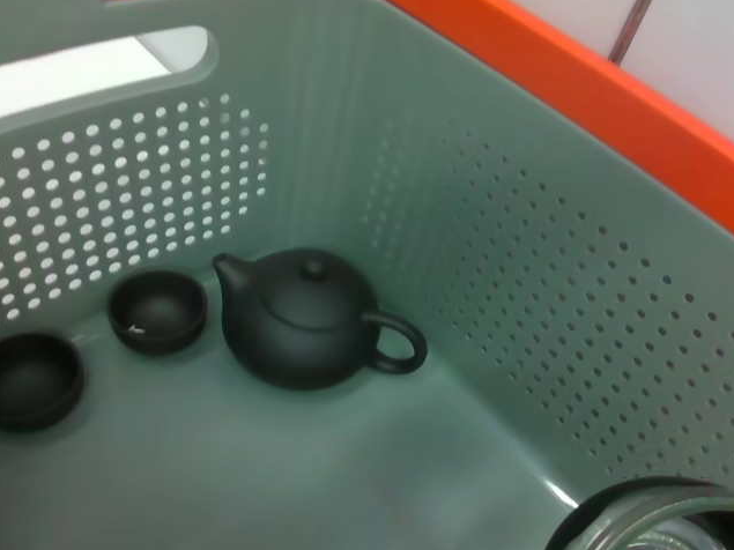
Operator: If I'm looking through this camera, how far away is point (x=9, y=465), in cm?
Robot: Looks like 30.6 centimeters.
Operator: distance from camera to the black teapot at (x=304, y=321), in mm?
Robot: Somewhere near 329 millimeters.
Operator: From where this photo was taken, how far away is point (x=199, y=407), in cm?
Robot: Its depth is about 34.0 centimeters.
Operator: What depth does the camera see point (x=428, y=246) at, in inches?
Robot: The camera is 13.8 inches from point (x=428, y=246).
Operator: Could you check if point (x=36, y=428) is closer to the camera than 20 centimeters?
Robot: no
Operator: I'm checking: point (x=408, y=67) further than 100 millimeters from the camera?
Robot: yes
